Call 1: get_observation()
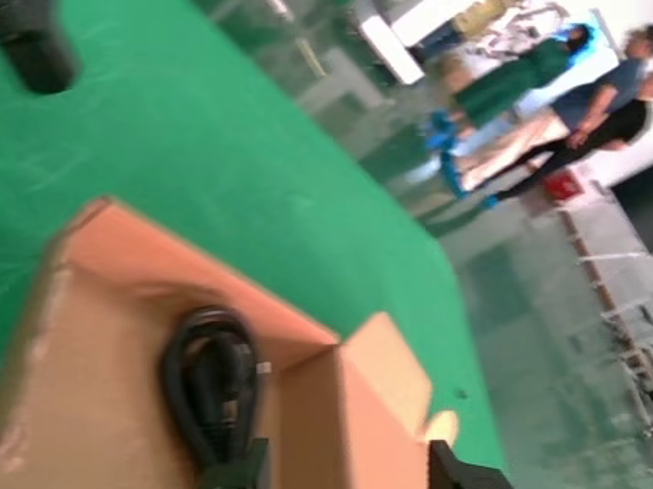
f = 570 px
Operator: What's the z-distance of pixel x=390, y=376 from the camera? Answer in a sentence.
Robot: In camera coordinates, pixel x=390, y=376 has a depth of 0.42 metres.
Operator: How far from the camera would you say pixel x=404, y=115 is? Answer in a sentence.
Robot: The distance from the camera to pixel x=404, y=115 comes out to 4.21 metres.
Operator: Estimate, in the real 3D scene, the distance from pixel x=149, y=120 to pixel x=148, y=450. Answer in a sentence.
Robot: The straight-line distance between pixel x=149, y=120 and pixel x=148, y=450 is 0.23 metres.
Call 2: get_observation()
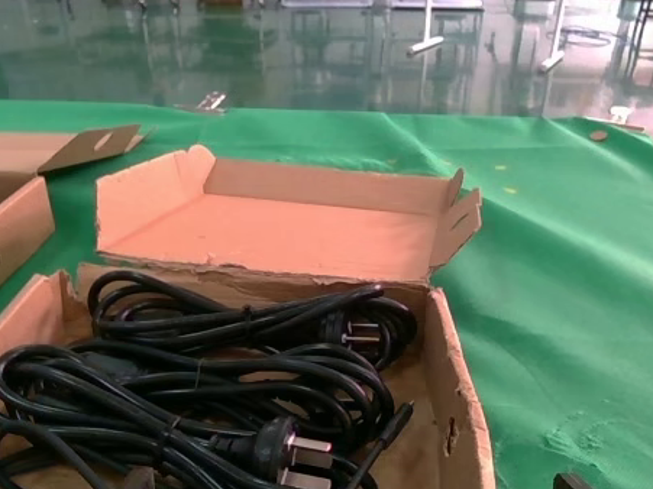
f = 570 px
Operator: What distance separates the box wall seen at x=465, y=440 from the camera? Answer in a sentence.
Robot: As far as I can tell, the box wall seen at x=465, y=440 is 0.23 metres from the camera.
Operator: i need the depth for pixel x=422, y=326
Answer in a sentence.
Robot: The z-distance from the camera to pixel x=422, y=326 is 0.33 metres.
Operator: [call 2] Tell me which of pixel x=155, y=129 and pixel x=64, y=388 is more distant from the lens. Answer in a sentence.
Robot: Between pixel x=155, y=129 and pixel x=64, y=388, the greater distance from the camera belongs to pixel x=155, y=129.
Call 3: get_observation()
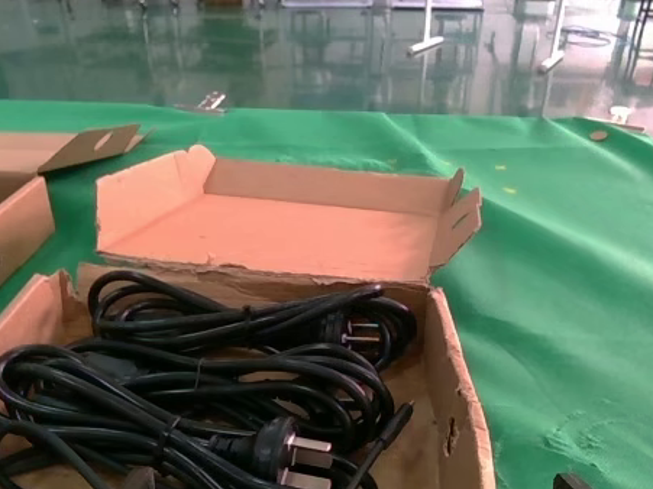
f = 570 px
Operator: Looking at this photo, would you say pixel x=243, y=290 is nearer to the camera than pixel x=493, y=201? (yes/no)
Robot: Yes
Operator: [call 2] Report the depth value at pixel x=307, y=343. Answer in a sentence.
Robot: The camera sees pixel x=307, y=343 at a depth of 0.32 metres.
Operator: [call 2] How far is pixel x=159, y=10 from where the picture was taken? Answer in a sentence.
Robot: The distance from the camera to pixel x=159, y=10 is 4.69 metres.
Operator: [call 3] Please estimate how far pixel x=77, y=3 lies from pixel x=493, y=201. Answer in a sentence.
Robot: The 3D distance between pixel x=77, y=3 and pixel x=493, y=201 comes to 5.46 metres.
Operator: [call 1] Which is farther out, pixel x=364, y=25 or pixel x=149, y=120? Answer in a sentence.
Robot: Of the two, pixel x=364, y=25 and pixel x=149, y=120, the farther is pixel x=364, y=25.
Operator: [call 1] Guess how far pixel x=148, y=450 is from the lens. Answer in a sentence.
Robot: The depth of pixel x=148, y=450 is 0.28 metres.
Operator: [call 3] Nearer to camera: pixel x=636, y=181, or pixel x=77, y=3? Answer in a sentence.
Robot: In the depth comparison of pixel x=636, y=181 and pixel x=77, y=3, the closer one is pixel x=636, y=181.
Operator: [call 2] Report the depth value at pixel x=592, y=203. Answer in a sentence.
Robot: Pixel x=592, y=203 appears at a camera distance of 0.51 metres.
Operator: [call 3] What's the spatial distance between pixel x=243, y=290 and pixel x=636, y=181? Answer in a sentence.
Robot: Going straight from pixel x=243, y=290 to pixel x=636, y=181 covers 0.41 metres.
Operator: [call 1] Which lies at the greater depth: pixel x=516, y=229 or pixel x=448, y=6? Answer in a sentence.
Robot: When pixel x=516, y=229 and pixel x=448, y=6 are compared by camera distance, the farther is pixel x=516, y=229.
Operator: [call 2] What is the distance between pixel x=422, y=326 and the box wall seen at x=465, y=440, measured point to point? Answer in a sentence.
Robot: As the crow flies, pixel x=422, y=326 to the box wall seen at x=465, y=440 is 0.10 metres.
